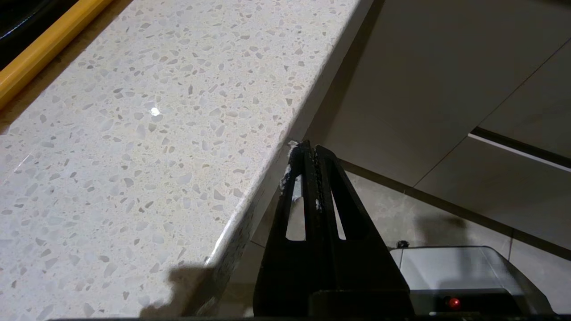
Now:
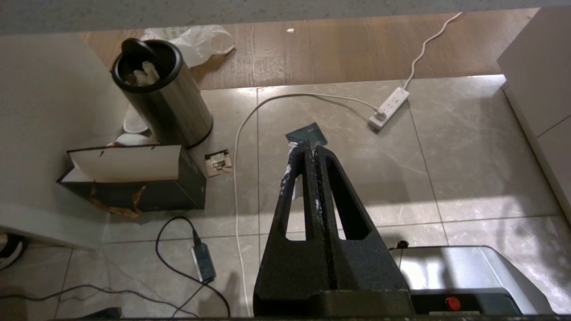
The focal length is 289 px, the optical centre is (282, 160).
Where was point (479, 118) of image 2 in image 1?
hidden
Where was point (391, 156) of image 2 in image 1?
hidden
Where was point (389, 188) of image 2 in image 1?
[367, 191]
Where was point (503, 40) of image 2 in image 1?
hidden
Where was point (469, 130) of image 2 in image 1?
hidden
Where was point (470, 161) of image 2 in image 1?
hidden
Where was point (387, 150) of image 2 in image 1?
hidden
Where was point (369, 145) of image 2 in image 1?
hidden
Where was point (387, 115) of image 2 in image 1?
hidden
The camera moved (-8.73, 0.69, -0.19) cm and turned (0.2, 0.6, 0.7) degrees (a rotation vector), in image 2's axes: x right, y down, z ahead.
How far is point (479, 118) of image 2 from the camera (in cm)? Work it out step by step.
In image 1: hidden, so can't triangulate
Depth by eye ≈ 112.6 cm
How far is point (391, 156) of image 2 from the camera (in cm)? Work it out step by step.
In image 1: hidden, so can't triangulate
Depth by eye ≈ 107.2 cm
